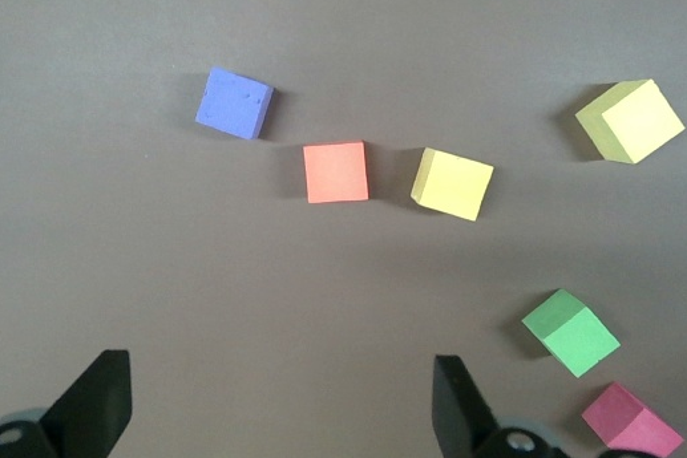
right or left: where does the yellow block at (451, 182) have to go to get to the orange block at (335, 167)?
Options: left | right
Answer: left
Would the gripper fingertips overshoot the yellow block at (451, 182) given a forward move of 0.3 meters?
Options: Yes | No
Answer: No
